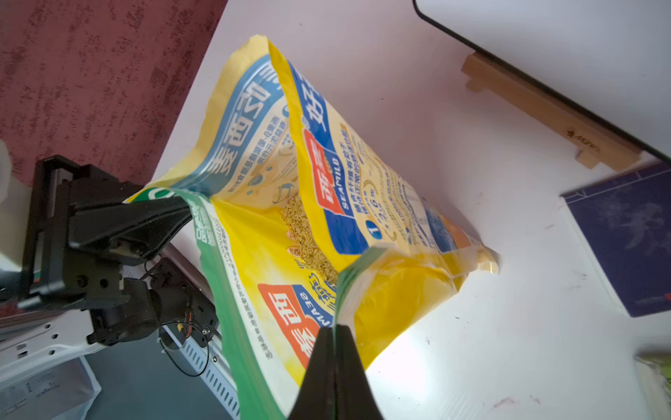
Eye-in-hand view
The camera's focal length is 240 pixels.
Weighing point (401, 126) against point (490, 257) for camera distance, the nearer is point (490, 257).
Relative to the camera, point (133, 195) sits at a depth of 16.7 cm.
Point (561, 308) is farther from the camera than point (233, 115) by 13.2 cm.
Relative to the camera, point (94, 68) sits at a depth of 45.1 cm.
